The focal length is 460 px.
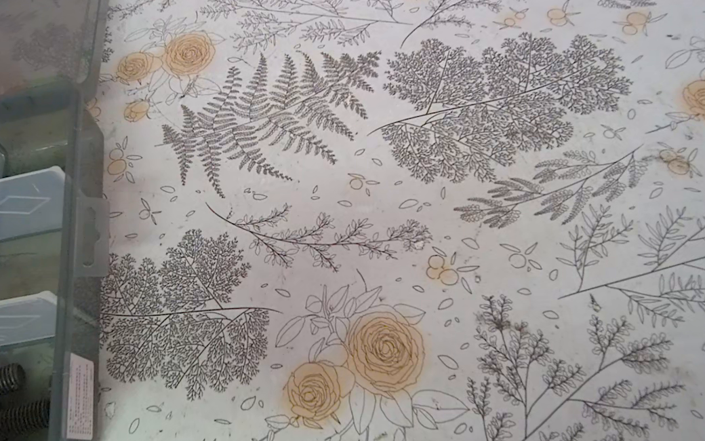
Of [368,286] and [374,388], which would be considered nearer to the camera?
[374,388]

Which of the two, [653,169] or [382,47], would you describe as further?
[382,47]

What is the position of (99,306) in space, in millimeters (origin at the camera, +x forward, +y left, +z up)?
(233, 141, -45)

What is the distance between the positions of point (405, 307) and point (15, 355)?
215mm

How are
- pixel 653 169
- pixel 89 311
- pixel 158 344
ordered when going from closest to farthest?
pixel 89 311, pixel 158 344, pixel 653 169

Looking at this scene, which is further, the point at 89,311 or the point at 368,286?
the point at 368,286

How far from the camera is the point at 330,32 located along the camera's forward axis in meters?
0.333

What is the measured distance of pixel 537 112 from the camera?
0.307 m

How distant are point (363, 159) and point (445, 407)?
137mm

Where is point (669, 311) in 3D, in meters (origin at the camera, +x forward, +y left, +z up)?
(0.258, -0.149, -0.042)

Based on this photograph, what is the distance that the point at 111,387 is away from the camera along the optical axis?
0.728 ft

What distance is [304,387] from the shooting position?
0.753 ft

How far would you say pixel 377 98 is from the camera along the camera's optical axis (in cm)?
30.9

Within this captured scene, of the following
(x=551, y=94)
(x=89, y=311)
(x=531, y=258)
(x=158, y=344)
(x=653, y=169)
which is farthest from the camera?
(x=551, y=94)

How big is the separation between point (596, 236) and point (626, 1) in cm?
17.1

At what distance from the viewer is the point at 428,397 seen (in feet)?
0.761

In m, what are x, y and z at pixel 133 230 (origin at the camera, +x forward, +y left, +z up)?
(0.261, 0.134, -0.006)

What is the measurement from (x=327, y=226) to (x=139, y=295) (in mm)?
115

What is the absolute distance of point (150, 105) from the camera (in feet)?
0.989

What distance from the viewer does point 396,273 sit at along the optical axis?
0.259 m

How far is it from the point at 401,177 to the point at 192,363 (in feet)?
0.513

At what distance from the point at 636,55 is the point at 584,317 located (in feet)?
0.561

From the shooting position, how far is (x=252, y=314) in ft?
0.799
